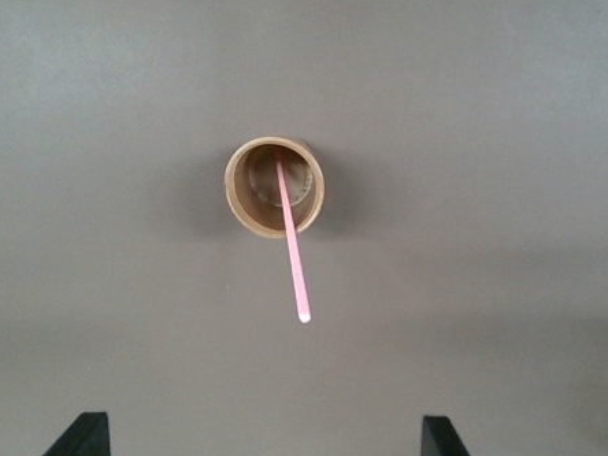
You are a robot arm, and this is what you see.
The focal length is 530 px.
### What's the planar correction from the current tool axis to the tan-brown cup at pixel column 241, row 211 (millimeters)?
left by 39 millimeters and up by 46 millimeters

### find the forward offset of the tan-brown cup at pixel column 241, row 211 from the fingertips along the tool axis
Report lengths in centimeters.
about 27.9 centimeters

